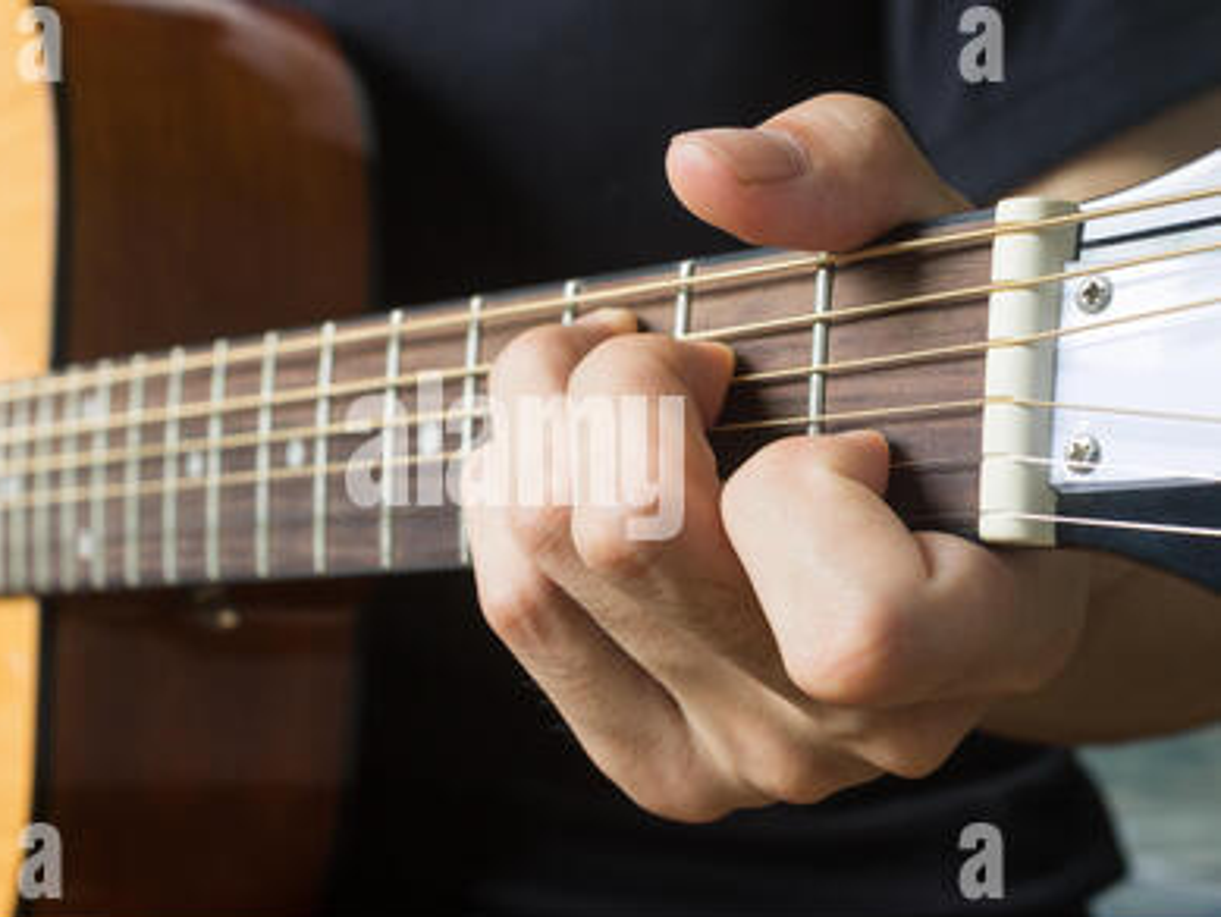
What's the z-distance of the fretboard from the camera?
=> about 490 millimetres
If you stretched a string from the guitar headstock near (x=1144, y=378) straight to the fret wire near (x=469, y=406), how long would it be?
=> about 144 millimetres
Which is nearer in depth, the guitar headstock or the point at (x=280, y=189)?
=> the guitar headstock
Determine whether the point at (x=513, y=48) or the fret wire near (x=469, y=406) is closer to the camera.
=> the fret wire near (x=469, y=406)
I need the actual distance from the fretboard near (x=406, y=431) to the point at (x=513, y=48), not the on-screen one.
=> about 138 millimetres
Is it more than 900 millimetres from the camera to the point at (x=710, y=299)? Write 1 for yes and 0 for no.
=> 0
